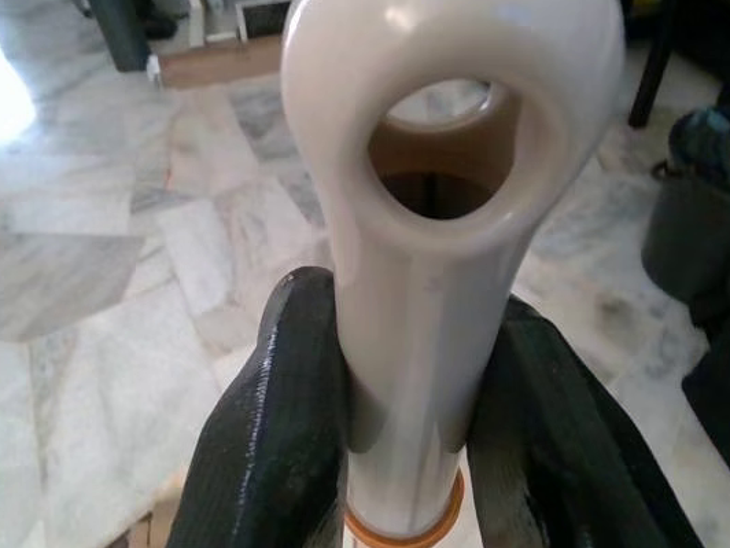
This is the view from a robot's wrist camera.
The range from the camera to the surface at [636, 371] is 912 mm.
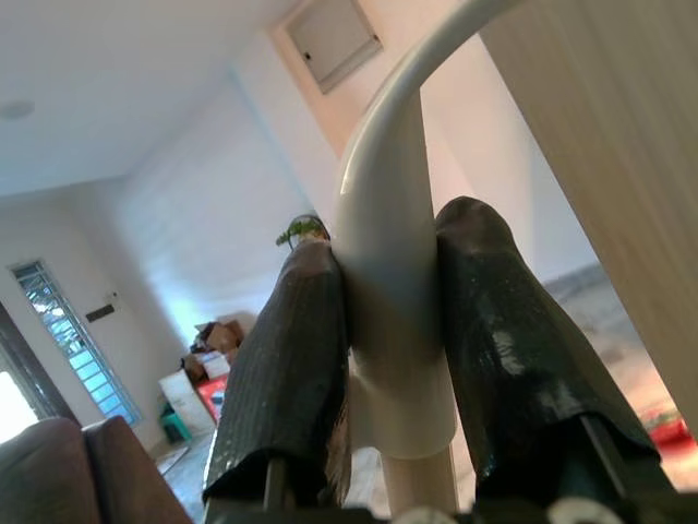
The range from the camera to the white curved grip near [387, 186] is 75 mm.
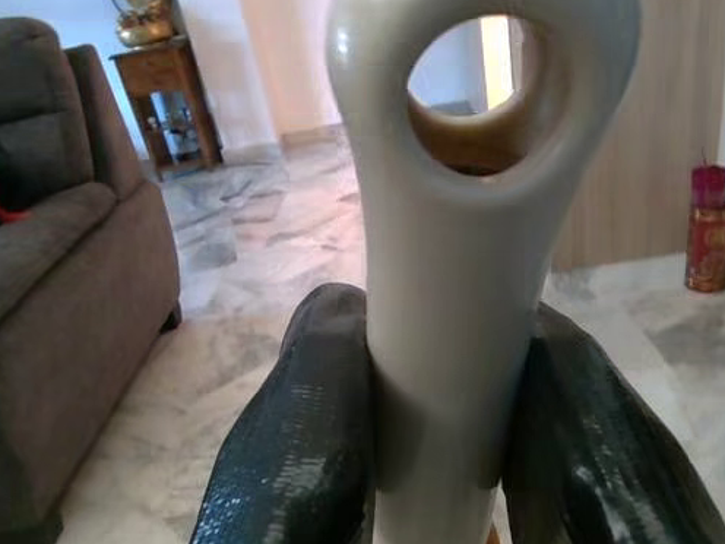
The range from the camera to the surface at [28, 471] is 1076 mm.
